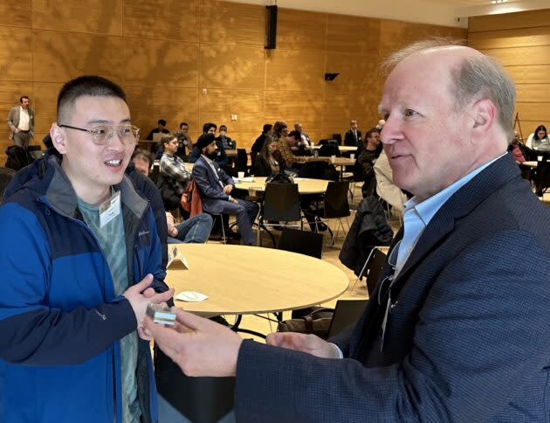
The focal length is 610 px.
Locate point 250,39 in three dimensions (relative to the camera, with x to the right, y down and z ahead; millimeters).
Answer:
(-685, -4724, 16859)

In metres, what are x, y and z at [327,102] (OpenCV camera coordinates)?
(1.62, -3.34, 18.83)

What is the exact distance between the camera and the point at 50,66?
1425cm

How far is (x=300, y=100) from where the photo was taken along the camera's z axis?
59.7ft

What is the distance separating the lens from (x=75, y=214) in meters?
1.80

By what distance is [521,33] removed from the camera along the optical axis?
19141mm

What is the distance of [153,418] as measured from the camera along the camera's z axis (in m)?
2.07

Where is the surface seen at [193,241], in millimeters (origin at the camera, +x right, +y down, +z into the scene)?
(-747, 276, 5605)

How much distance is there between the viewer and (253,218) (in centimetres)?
815

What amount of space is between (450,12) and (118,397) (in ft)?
68.6

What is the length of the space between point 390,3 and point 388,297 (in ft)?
63.8

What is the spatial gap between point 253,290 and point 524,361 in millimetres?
2294

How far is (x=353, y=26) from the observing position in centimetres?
1870

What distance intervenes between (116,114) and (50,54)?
13.6m

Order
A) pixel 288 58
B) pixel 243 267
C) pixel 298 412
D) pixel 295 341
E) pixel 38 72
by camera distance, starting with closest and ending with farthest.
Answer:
pixel 298 412 → pixel 295 341 → pixel 243 267 → pixel 38 72 → pixel 288 58

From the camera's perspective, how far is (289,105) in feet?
59.0

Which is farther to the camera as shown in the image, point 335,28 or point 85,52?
point 335,28

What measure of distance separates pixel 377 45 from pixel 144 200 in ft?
60.5

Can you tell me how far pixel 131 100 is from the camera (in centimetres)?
1525

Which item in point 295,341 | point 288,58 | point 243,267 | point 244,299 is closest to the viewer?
point 295,341

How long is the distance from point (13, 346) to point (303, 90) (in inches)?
675

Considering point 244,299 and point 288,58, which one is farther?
point 288,58

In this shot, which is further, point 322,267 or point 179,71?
point 179,71
